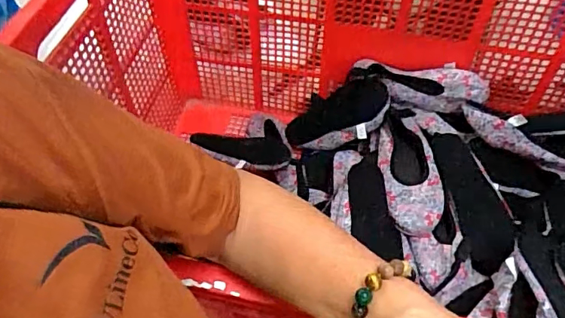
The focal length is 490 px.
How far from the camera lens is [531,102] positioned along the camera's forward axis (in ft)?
3.320

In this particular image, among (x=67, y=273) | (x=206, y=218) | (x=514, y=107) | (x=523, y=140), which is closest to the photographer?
(x=67, y=273)

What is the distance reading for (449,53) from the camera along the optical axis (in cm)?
95.6

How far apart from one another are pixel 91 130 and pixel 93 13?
60.4cm

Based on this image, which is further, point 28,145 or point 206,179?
point 206,179

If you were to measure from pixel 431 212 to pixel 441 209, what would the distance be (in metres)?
0.018

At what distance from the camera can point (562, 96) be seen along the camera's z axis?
3.218ft

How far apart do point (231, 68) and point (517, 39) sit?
587 mm

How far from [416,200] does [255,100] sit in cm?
46.6

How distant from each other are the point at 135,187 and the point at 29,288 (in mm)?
97

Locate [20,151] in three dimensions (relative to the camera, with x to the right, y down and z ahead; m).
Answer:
(-0.121, -0.003, 0.228)

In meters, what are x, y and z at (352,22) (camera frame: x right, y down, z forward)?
(0.138, -0.266, 0.962)

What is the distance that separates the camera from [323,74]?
1.080 meters

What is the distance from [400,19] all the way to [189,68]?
1.598 feet

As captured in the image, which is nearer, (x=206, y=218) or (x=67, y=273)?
(x=67, y=273)

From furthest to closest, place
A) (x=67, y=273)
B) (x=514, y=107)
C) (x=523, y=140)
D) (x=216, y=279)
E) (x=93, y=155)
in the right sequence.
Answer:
1. (x=514, y=107)
2. (x=523, y=140)
3. (x=216, y=279)
4. (x=93, y=155)
5. (x=67, y=273)

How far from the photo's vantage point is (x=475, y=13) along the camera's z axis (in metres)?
0.884

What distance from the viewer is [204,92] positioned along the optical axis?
1.174 metres

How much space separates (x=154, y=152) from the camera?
1.042ft

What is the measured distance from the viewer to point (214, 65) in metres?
1.122

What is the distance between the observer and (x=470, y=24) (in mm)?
904

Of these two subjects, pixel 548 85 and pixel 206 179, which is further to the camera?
pixel 548 85

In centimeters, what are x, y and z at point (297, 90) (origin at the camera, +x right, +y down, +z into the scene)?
(3.4, -15.8, 112.6)
